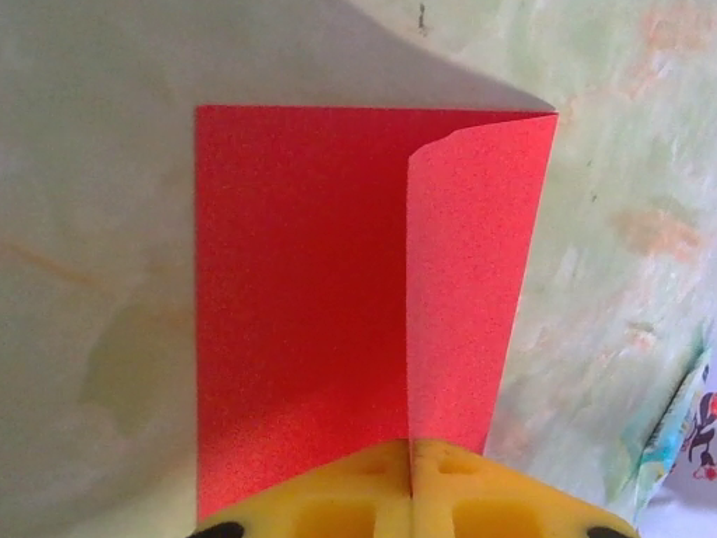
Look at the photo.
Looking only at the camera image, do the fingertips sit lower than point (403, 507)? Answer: no
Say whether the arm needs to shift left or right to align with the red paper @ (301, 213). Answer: left
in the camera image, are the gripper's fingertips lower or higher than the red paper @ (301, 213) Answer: lower
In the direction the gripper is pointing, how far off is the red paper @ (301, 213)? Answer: 1.4 cm
